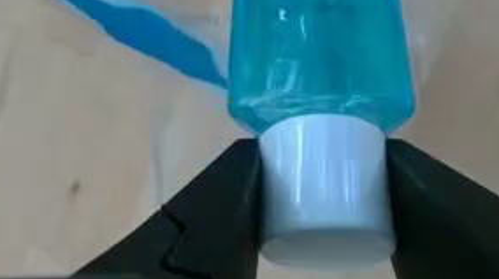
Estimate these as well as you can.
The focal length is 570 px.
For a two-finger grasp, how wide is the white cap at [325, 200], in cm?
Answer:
2.0
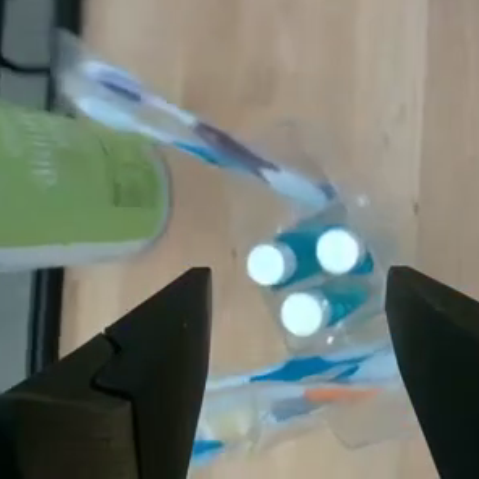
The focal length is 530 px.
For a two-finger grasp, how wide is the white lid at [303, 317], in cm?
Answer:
2.3
